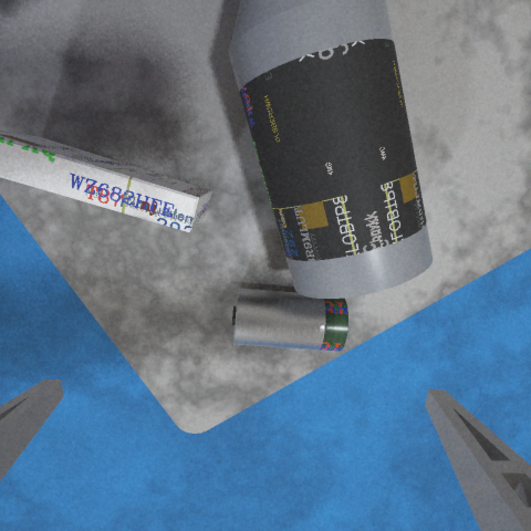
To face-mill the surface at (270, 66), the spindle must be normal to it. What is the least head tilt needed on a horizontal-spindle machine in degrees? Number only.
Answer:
51
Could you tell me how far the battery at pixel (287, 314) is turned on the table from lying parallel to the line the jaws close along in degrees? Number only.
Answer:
5
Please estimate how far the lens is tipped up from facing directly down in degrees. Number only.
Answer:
14
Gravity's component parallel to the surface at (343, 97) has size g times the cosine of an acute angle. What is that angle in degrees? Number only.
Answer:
89
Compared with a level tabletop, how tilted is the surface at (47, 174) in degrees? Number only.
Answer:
0
